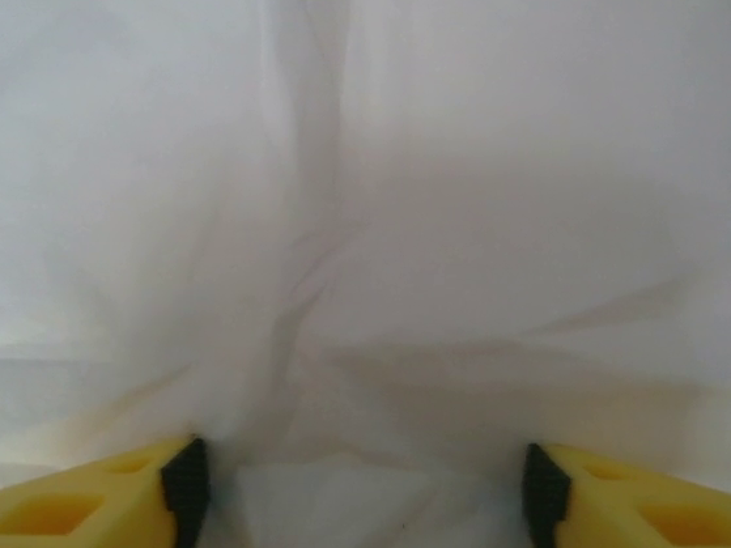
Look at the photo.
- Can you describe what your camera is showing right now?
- A pale, wrinkled sheet of thin material fills nearly the whole view, with soft folds and shadows across it. At the bottom left and bottom right corners are my two yellow gripper fingers with dark tips. I don't see anything held between them.
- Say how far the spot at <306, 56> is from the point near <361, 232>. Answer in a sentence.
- Measured point to point, the spot at <306, 56> and the point near <361, 232> are 3.4 cm apart.
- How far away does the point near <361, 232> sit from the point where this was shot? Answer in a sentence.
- Measured from the camera, the point near <361, 232> is 8.7 cm away.
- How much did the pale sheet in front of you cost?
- I can't tell the sheet's price from this view.
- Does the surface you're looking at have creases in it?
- Yes, it has several creases.
